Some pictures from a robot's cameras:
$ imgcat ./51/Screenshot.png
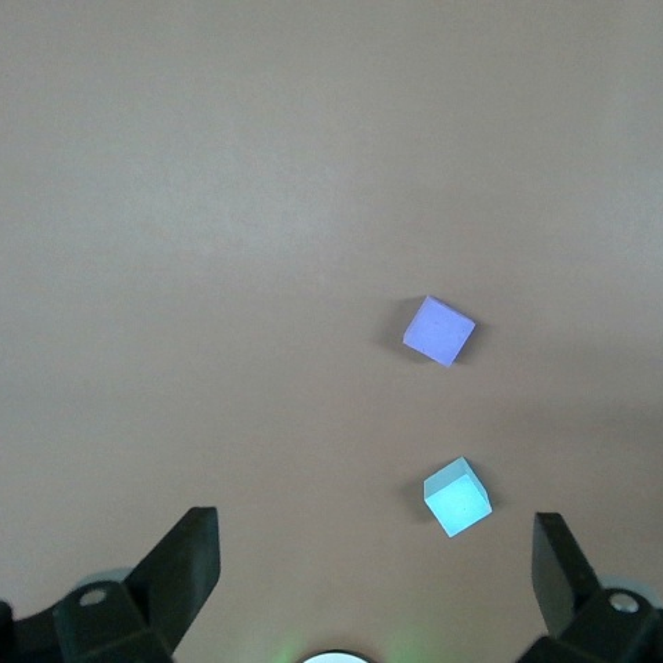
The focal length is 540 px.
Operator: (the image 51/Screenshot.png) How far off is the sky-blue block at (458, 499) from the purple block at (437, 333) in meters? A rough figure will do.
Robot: ~0.20 m
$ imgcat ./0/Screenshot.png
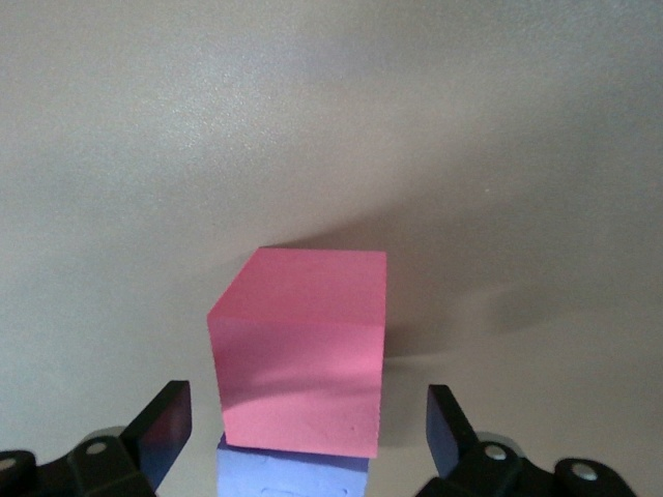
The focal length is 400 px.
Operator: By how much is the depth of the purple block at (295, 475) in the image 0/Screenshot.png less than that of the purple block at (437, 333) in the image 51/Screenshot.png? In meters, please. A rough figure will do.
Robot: 0.46 m
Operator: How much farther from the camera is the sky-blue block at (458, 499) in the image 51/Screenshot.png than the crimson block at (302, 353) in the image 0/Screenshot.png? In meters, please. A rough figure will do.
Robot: 0.51 m
